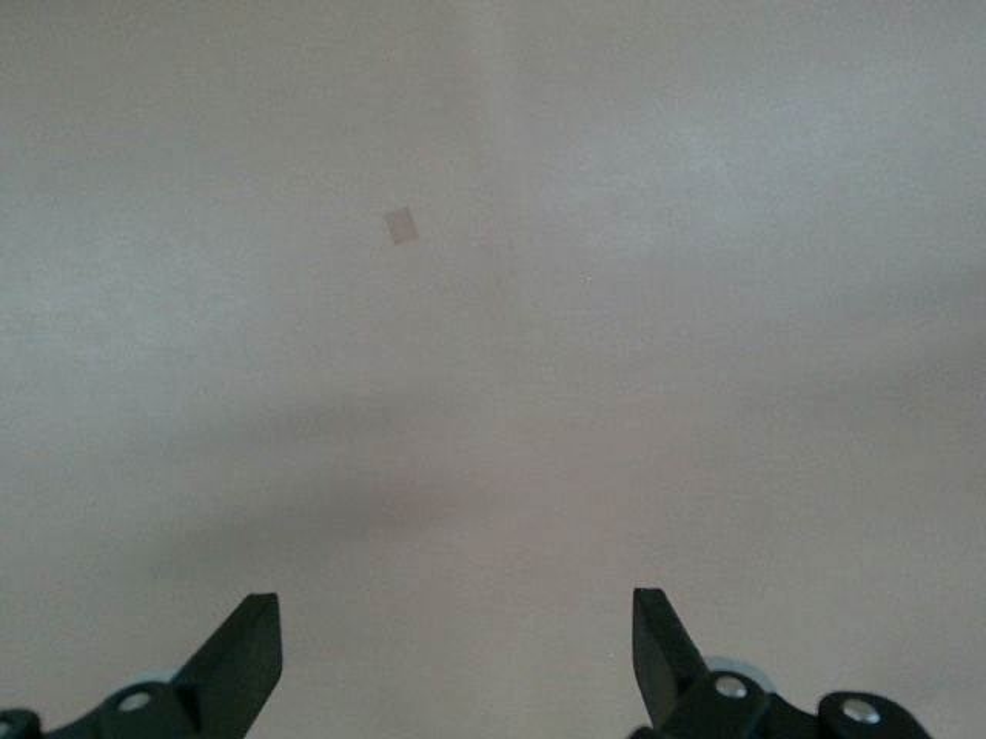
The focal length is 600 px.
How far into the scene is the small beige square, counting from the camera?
538 mm
